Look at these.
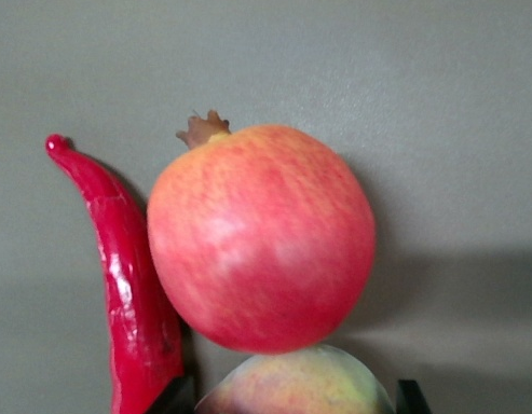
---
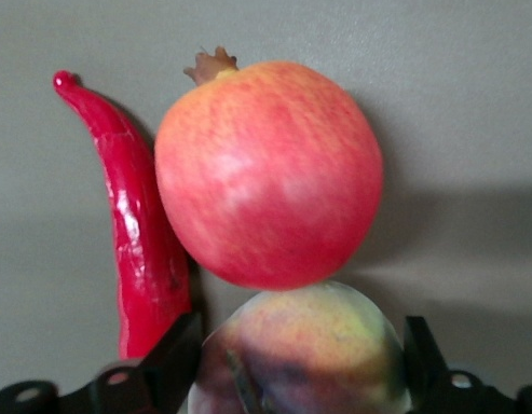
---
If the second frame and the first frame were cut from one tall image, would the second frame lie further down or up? down
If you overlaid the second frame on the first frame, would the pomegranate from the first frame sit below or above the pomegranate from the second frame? below
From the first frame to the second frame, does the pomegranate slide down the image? no
